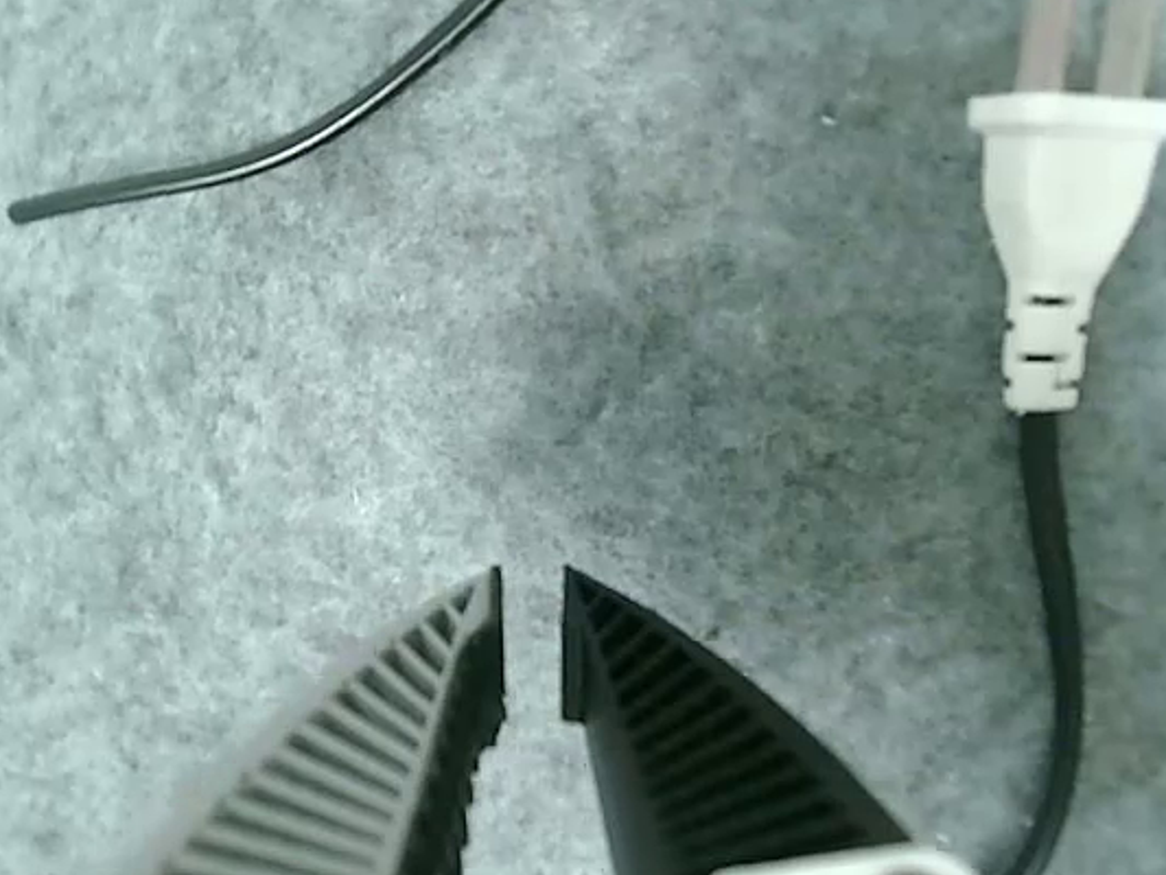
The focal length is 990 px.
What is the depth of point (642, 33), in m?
0.145
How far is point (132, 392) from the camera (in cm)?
17.2
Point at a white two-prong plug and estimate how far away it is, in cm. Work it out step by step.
Location: (1070, 158)
Edges: (984, 150), (1139, 210)
Size in the image = √((1139 − 984)² + (210 − 150)²) = 166 px
Actual size ≈ 2.0 cm
Distance from the camera = focal length × actual size / size in the image = 990 × 2.0 / 166 = 11.9 cm
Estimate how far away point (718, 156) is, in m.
0.142
